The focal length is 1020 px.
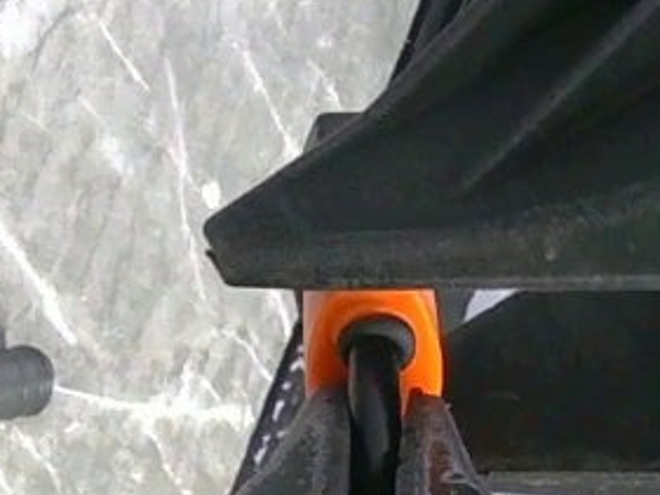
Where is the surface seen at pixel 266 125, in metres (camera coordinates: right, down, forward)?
(-0.025, -0.050, 0.427)

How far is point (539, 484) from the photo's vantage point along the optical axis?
0.517ft

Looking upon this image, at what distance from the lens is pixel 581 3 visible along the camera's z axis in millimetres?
146

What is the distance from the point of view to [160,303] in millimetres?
392

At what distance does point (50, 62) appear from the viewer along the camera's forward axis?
0.346m

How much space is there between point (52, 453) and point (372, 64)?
0.227 m

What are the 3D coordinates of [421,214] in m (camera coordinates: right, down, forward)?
(0.012, -0.004, 0.131)

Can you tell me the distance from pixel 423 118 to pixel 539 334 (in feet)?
0.167

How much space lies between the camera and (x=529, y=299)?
0.181 metres

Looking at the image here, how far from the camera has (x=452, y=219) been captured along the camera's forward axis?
0.129 m

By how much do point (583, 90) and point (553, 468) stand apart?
0.061 meters

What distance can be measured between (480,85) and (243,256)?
0.136ft

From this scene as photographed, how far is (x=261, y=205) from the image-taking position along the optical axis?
0.144 metres

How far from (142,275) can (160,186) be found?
34 millimetres

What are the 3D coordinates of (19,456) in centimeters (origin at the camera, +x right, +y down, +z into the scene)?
(-10.4, 7.1, 35.1)

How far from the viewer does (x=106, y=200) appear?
1.210 feet

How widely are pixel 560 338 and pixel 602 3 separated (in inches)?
2.28

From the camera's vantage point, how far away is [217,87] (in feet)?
1.325

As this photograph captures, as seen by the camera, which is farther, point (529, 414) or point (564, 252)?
point (529, 414)
